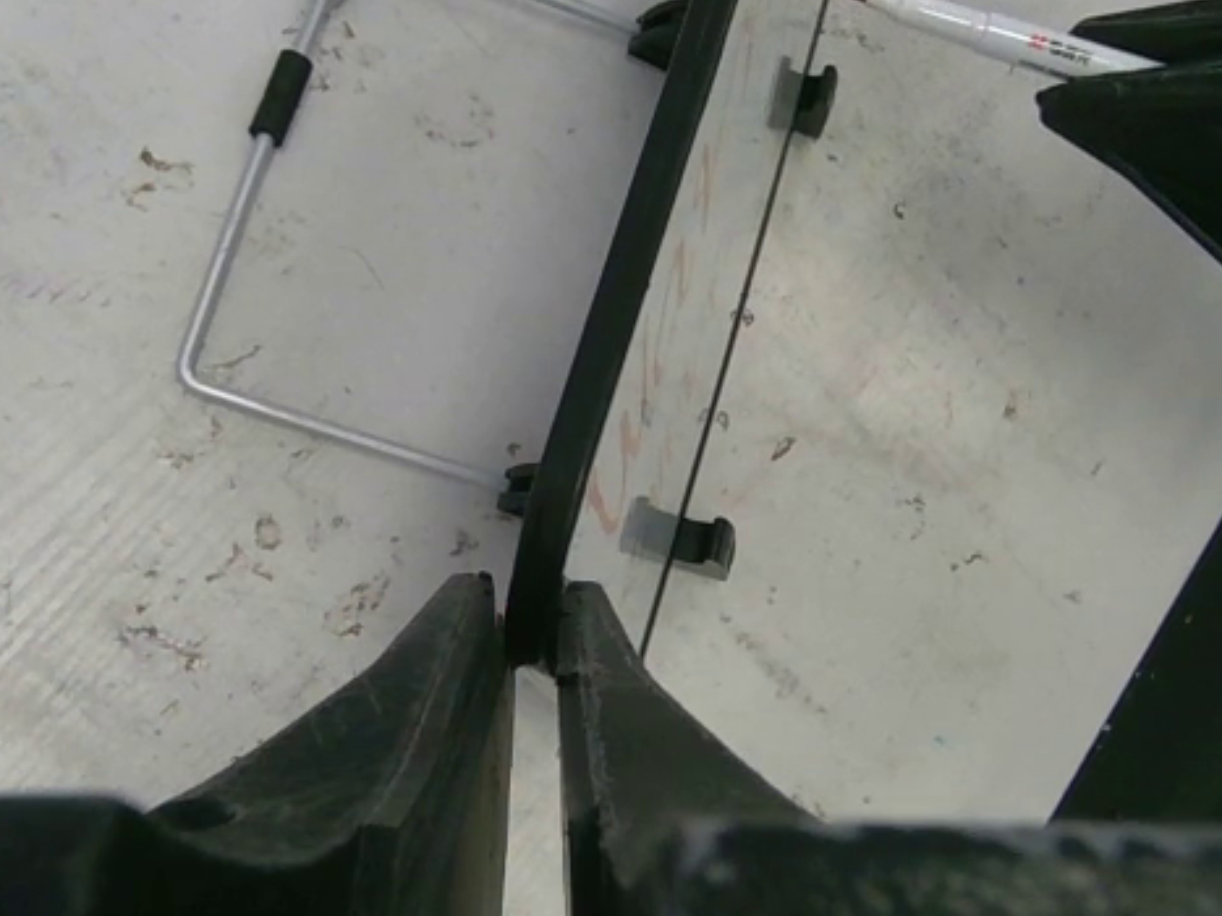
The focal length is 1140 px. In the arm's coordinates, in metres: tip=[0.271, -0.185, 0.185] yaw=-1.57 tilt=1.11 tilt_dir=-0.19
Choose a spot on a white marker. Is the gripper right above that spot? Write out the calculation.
White marker: at (1008, 40)
Where the gripper would land: (331, 646)
Offset right in the image ≈ 0.137 m
Offset up in the image ≈ 0.142 m
Image right, in the arm's axes = (cos(yaw), sin(yaw)) = (cos(-1.57), sin(-1.57)) = (0.001, -1.000)
Image up, in the arm's axes = (-sin(yaw), cos(yaw)) = (1.000, 0.001)
Move = offset right · image right + offset up · image up = 0.137 · (0.001, -1.000) + 0.142 · (1.000, 0.001) = (0.142, -0.137) m
Target = tip + move = (0.271, -0.185) + (0.142, -0.137) = (0.413, -0.322) m
Length of the move = √(0.142² + (-0.137)²) = 0.197 m
Lined up (within 0.02 m)? 0.197 ≥ 0.02, so no
